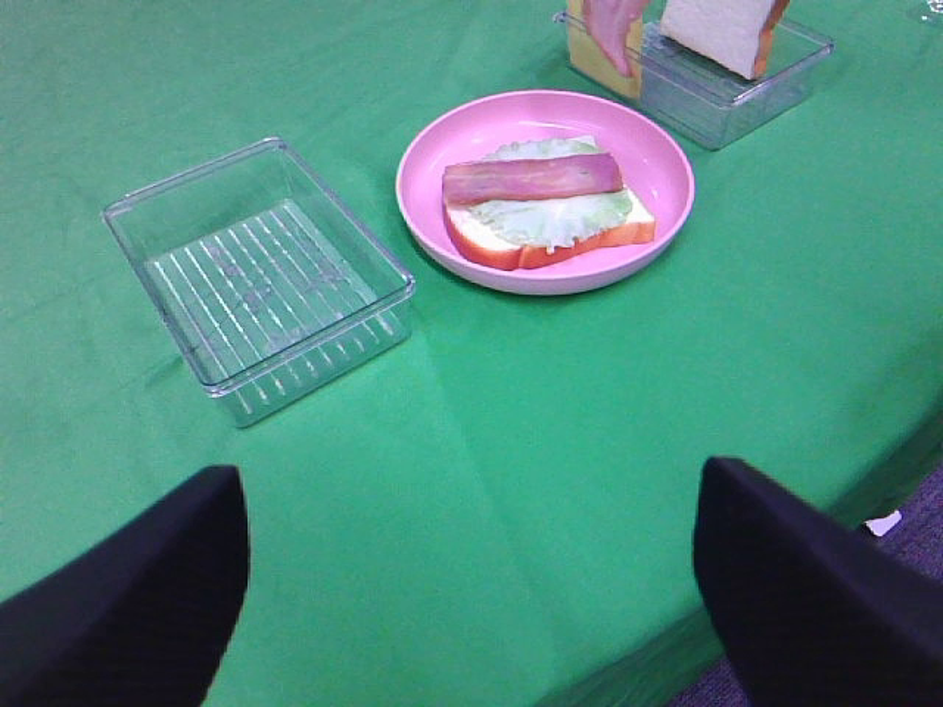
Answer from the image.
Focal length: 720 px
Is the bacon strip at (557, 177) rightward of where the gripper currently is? Yes
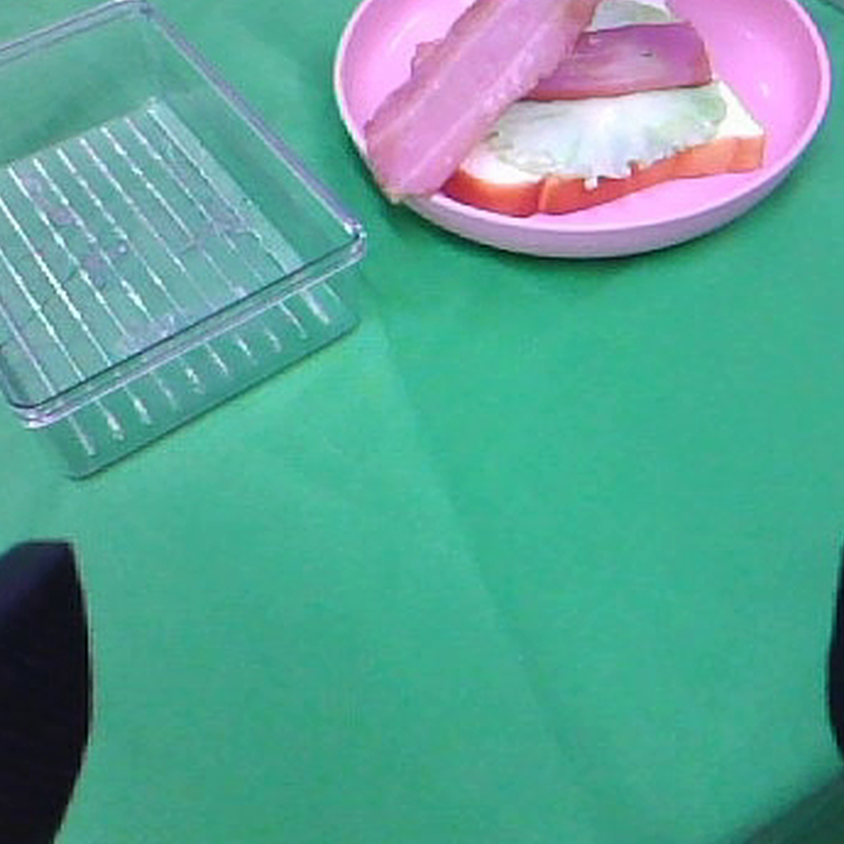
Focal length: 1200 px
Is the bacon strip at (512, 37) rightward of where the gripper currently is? Yes
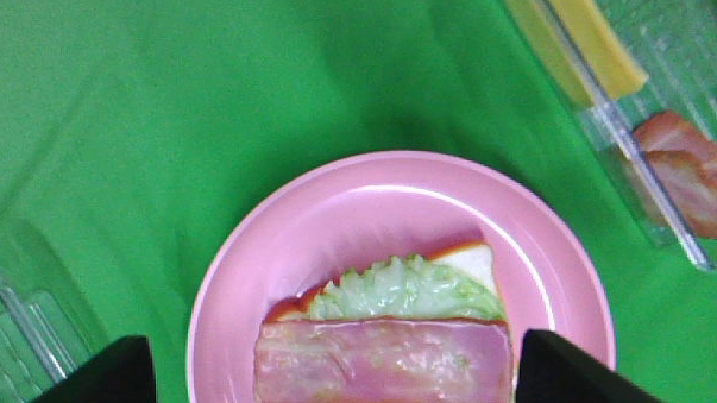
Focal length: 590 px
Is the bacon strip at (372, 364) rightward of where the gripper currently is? Yes
